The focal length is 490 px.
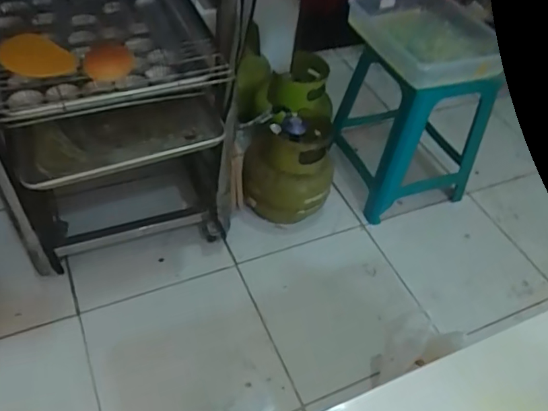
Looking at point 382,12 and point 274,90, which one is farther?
point 274,90

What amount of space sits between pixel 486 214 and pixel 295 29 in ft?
2.64

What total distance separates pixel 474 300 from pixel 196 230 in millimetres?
858

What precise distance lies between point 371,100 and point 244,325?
1.01 m

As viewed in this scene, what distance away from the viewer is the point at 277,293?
1.38 m

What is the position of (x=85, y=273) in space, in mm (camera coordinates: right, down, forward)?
(-489, 178, 1268)

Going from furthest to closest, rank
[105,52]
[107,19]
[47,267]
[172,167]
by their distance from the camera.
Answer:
[172,167] → [47,267] → [107,19] → [105,52]

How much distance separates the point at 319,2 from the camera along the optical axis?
148.0 cm

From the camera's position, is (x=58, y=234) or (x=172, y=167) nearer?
(x=58, y=234)

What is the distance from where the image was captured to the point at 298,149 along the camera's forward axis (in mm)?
1171

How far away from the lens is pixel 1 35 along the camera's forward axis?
0.92 metres

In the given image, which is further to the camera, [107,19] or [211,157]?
[211,157]

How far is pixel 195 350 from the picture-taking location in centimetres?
113.9

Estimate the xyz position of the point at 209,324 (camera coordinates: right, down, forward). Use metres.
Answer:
(-0.154, 0.282, 1.158)

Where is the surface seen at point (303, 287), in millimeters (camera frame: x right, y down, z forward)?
(84, 230, 1373)

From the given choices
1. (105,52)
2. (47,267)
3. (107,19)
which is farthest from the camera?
(47,267)

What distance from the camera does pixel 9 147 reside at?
3.146 feet

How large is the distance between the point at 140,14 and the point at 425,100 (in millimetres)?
658

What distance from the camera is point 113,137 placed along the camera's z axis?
97.7cm

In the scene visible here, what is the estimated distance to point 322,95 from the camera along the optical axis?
135.7cm

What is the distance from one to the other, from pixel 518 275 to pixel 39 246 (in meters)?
1.29

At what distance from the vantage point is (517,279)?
4.670 ft

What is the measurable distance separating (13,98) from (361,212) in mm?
859
